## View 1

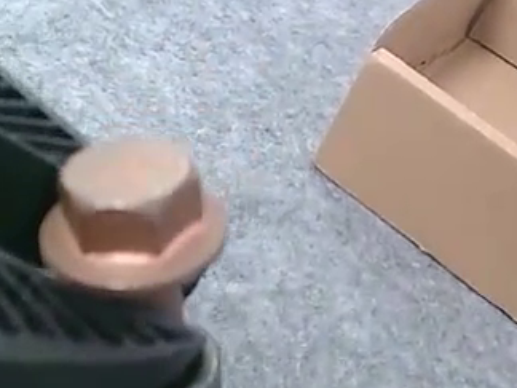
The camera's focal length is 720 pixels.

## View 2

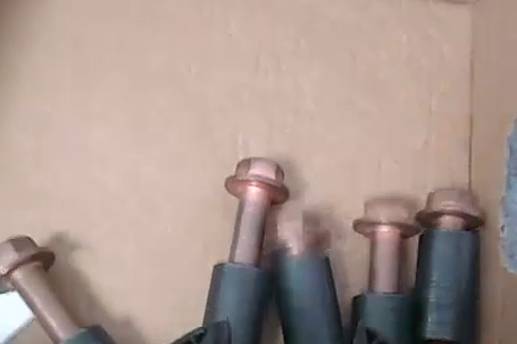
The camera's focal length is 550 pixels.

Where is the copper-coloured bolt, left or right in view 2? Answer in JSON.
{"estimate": "right"}
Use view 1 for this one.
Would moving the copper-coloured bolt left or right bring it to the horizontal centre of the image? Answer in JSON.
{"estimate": "right"}
